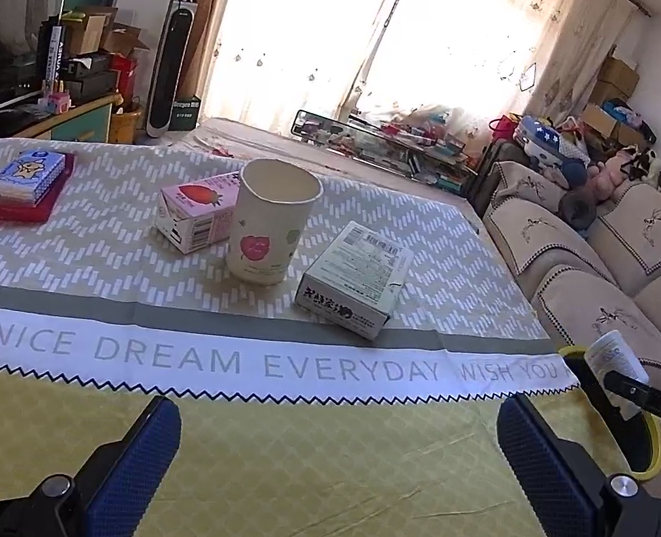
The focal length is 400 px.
What's the length of the vector from the pink carton at 198,209 to the paper cup at 273,228?
Around 75 mm.
Please give distance of the beige sofa at 631,268 from the spot at pixel 87,262.
Around 2235 mm.
Tell me how far into the scene the pink carton at 198,209 sits, measured from the camera.
Around 314 mm.
I want to know how far the beige sofa at 631,268 is from the camera.
Around 1660 mm.
Could you tell me how far apart the spot at pixel 71,355 and the green box at 358,281 really are?
Around 218 mm.
does the spot at pixel 287,376 sit closer to the lens than the spot at pixel 467,43 does
Yes.
Which has the lower depth value, the paper cup at 273,228 or the spot at pixel 599,174?
The paper cup at 273,228.
